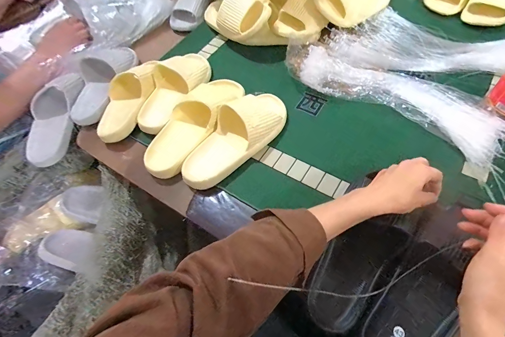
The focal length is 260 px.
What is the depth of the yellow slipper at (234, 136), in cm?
50.2
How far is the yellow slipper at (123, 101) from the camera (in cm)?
58.8
